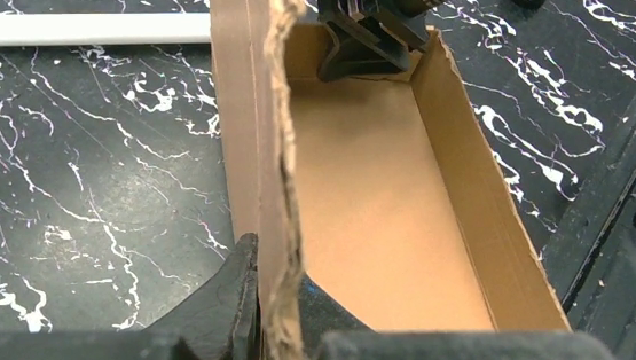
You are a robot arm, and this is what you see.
From this vantage point, how far off is the paper box at pixel column 381, row 194?
Options: 0.399 m | 0.185 m

0.399 m

What's the depth to point column 186, row 161?
Options: 0.728 m | 0.390 m

0.390 m

Which one is closer to the lens, point column 525, row 205 or point column 169, row 241, in this image?
Options: point column 525, row 205 | point column 169, row 241

point column 169, row 241

Can you tell how far point column 170, row 142 is from the camera?
Options: 0.679 m | 0.395 m

0.395 m

Say the depth of point column 327, row 59.
Options: 1.090 m | 0.389 m | 0.651 m | 1.826 m

0.389 m

